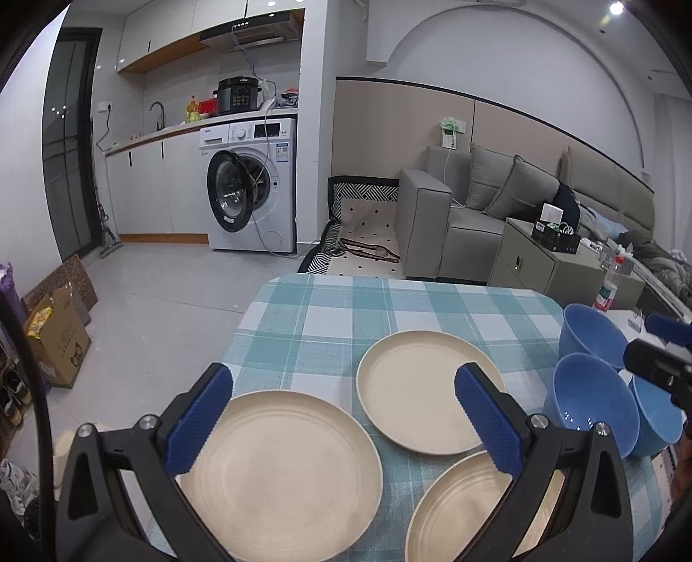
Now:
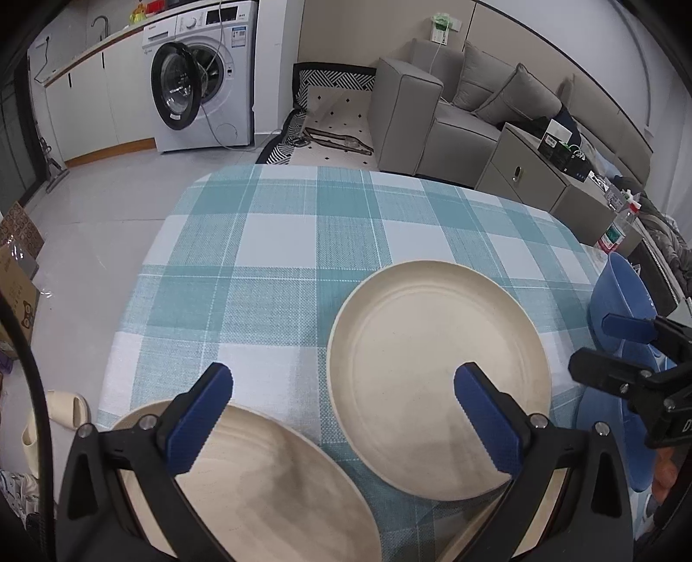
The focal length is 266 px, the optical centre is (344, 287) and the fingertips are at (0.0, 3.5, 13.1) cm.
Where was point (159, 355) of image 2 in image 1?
[253, 377]
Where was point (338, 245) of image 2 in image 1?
[365, 326]
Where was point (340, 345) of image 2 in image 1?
[364, 372]
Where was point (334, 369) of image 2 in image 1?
[360, 389]
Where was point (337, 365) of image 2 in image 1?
[362, 388]
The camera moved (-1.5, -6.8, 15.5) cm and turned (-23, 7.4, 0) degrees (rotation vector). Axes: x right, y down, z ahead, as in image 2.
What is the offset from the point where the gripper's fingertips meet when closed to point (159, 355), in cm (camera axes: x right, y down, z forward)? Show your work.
Same point in image 1: (253, 377)
Lens distortion: noticeable, but triangulation still works here
Corrected for the turn = (253, 377) rotated by (23, -7.4, 0) degrees = (218, 269)
Shift in y = 269 - 355 = -86 px
Pixels from centre = 269 - 287 = -18 px
Depth = (focal length × move down - pixels from centre × move ahead) / shift = (266 × (-6.8) - (-18) × 15.5) / (-86) = (-1808.8 - (-279)) / (-86) = -1529.8 / (-86) = 17.8 cm
Right of the camera ≈ -15.5 cm
Down from the camera ≈ 5.7 cm
Offset = (right, down, depth) - fingertips = (-15.5, 5.7, 17.8) - (0.0, 3.5, 13.1) = (-15.5, 2.2, 4.7) cm
Between the fingers? no
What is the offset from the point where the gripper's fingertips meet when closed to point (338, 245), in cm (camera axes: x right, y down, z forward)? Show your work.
Same point in image 1: (365, 326)
Lens distortion: small
Corrected for the turn = (365, 326) rotated by (23, -7.4, 0) degrees = (330, 217)
Shift in y = 217 - 245 = -28 px
Pixels from centre = 217 - 287 = -70 px
Depth = (focal length × move down - pixels from centre × move ahead) / shift = (266 × (-6.8) - (-70) × 15.5) / (-28) = (-1808.8 - (-1085)) / (-28) = -723.8 / (-28) = 25.8 cm
Right of the camera = (x - centre x) × depth / focal length = (338 - 344) × 25.8 / 266 = -0.6 cm
Down from the camera = (y - centre y) × depth / focal length = (245 - 287) × 25.8 / 266 = -4.1 cm
Offset = (right, down, depth) - fingertips = (-0.6, -4.1, 25.8) - (0.0, 3.5, 13.1) = (-0.6, -7.6, 12.7) cm
Between the fingers? no
